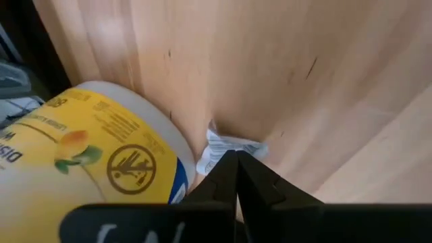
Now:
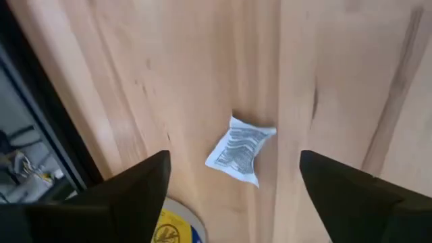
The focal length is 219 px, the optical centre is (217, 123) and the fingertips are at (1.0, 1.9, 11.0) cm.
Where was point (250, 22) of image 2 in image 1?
out of view
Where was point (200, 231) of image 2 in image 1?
[190, 170]
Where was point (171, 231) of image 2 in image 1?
[142, 160]
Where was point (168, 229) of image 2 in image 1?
[138, 155]
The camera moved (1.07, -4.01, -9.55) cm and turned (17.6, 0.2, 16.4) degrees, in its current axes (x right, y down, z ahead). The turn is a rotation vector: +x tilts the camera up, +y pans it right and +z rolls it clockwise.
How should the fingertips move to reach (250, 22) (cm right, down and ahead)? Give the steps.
Match in image 1: out of view, so can't triangulate
Depth by eye ≈ 11.8 cm
Right of the camera = (x - centre x) * depth / focal length = (250 - 217) * 11.8 / 219 = 1.8 cm
Down from the camera = (y - centre y) * depth / focal length = (22 - 123) * 11.8 / 219 = -5.4 cm
From the fingertips = (right, down, depth) - fingertips = (1.8, -5.4, 11.8) - (1.0, 1.9, 11.0) = (0.8, -7.3, 0.8) cm
Would closing now pinch that exact spot? no
